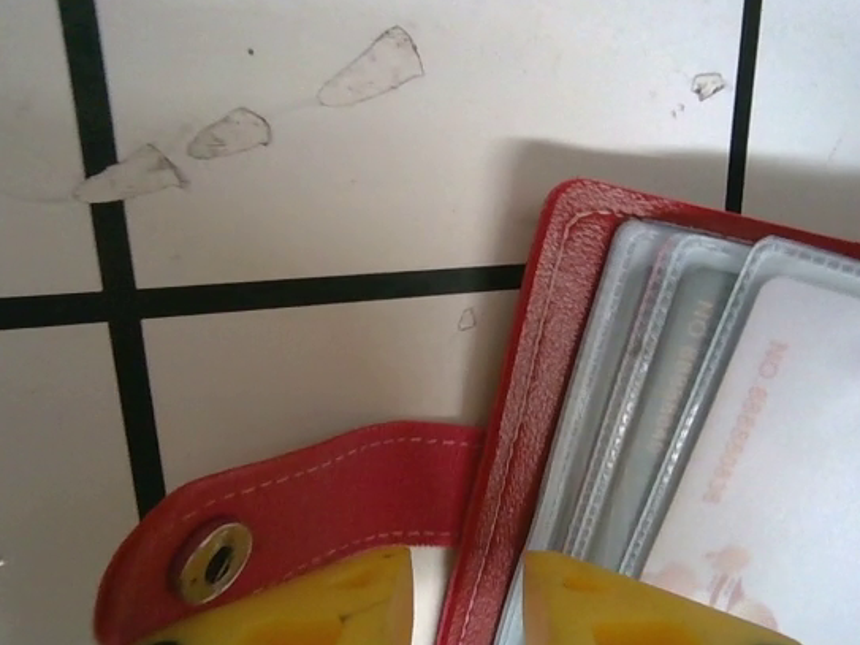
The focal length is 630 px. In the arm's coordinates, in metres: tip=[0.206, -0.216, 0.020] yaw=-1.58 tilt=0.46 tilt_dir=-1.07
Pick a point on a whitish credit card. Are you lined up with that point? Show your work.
Whitish credit card: at (851, 474)
Going straight down, the gripper lands at: (440, 540)
Error right in the picture ≈ 0.062 m
Error up in the picture ≈ 0.012 m
Picture right, in the arm's axes = (cos(yaw), sin(yaw)) = (cos(-1.58), sin(-1.58)) = (-0.009, -1.000)
Picture up, in the arm's axes = (-sin(yaw), cos(yaw)) = (1.000, -0.009)
Move = error right × picture right + error up × picture up = 0.062 × (-0.009, -1.000) + 0.012 × (1.000, -0.009) = (0.011, -0.062) m
Goal = tip + move = (0.206, -0.216) + (0.011, -0.062) = (0.217, -0.278) m
Length of the move = √(0.011² + (-0.062)²) = 0.063 m
Lined up (within 0.02 m)? 0.063 ≥ 0.02, so no
